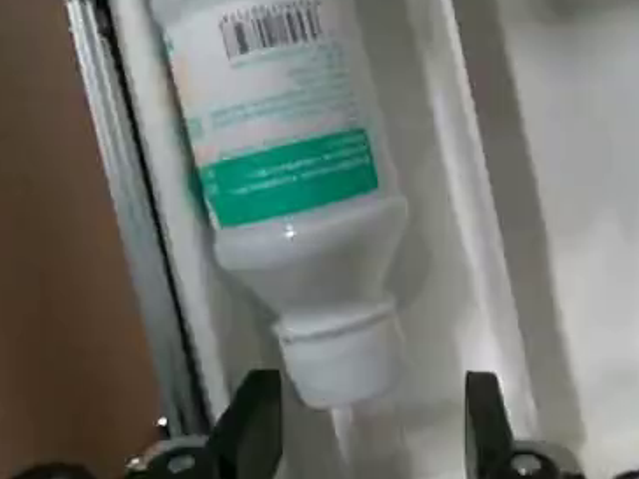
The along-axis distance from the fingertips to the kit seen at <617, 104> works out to 1.5 inches.
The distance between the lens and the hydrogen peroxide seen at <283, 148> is 5.5 inches.
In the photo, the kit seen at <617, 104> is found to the right of the gripper.
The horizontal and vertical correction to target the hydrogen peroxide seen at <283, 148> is 0.7 inches to the left and 2.3 inches up.
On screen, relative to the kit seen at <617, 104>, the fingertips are lower.
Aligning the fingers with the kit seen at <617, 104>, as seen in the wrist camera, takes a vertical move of 2.7 inches up.
